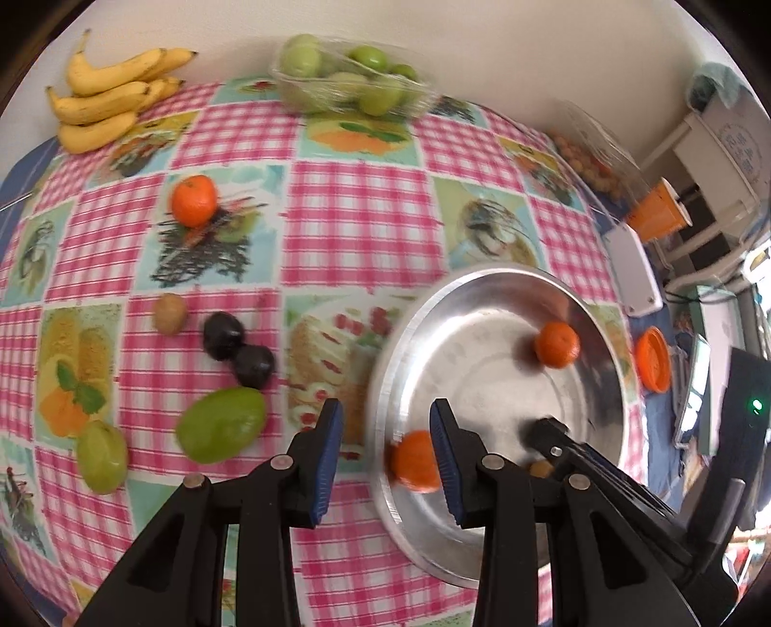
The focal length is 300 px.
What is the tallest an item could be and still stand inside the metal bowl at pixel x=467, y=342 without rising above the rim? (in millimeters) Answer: 33 mm
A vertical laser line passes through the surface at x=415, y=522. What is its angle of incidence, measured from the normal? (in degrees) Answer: 59°
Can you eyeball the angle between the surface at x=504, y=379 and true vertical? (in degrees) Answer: 89°
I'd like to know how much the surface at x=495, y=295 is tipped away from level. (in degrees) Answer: 53°
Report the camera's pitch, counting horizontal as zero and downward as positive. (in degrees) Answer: 66°
